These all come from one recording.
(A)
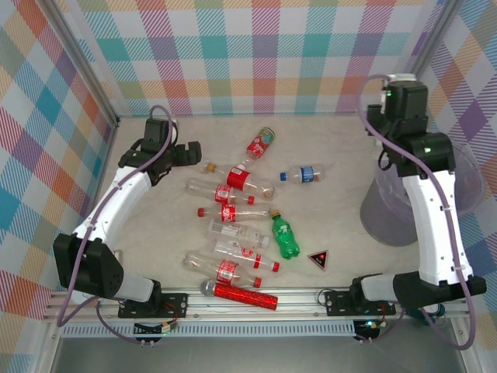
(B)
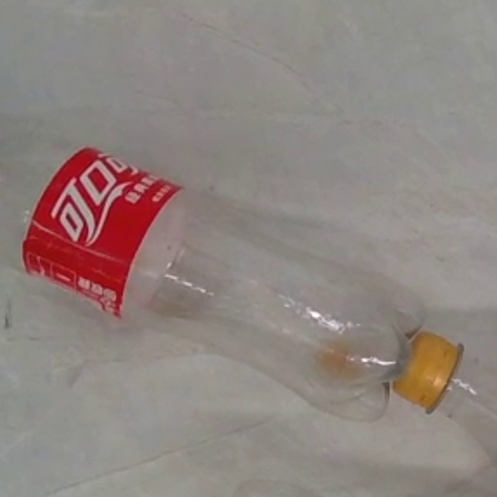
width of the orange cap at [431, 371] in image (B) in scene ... 0.7 inches
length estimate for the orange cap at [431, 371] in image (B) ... 1.1 inches
